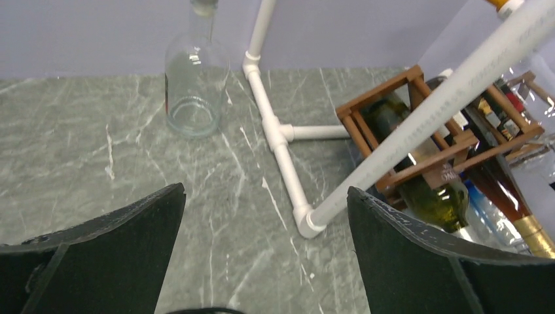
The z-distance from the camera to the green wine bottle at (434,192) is 0.35 m.
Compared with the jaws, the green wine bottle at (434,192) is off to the right.
